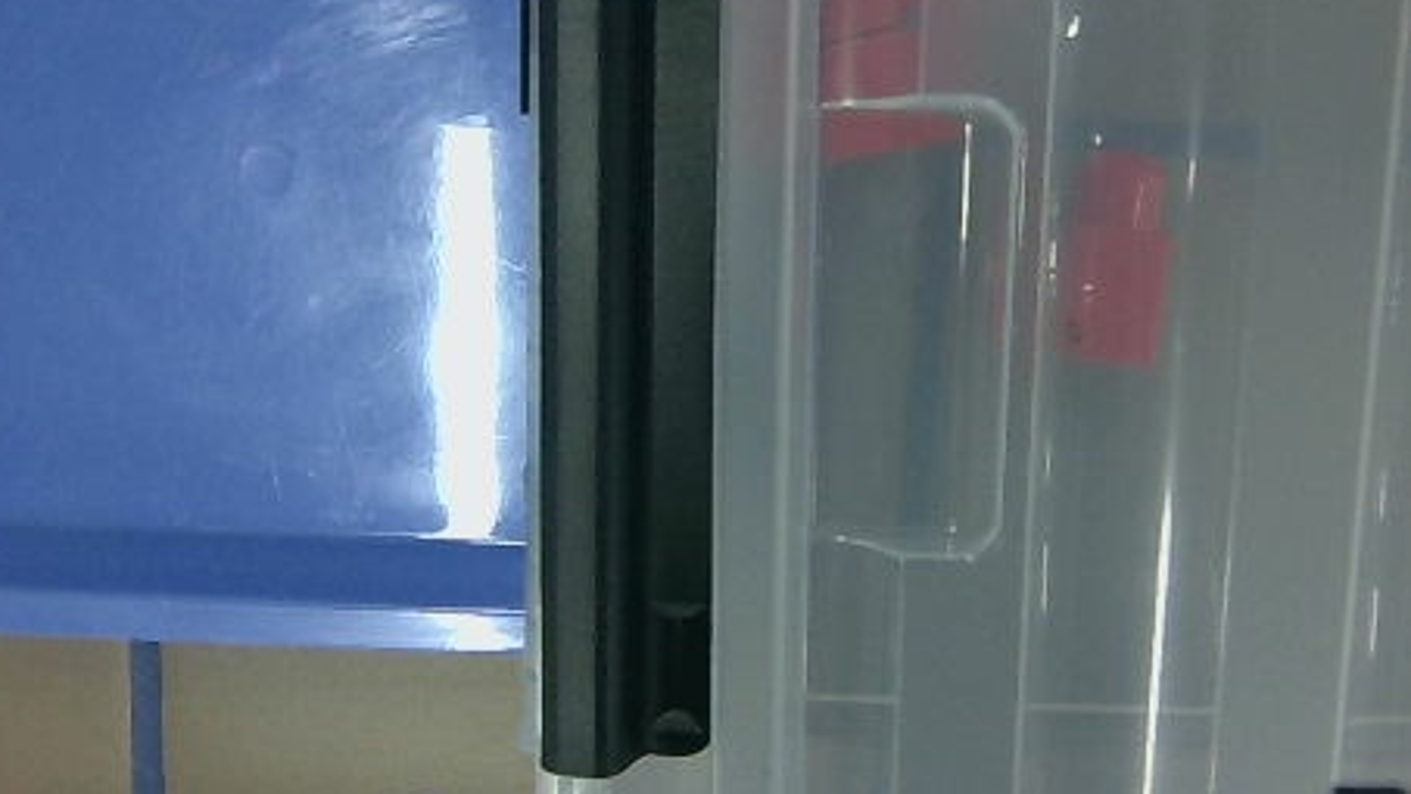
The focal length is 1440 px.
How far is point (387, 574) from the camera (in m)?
0.422
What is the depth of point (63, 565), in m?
0.421
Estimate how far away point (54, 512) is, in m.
0.432
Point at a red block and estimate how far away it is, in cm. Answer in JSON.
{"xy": [1113, 253], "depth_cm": 41.3}
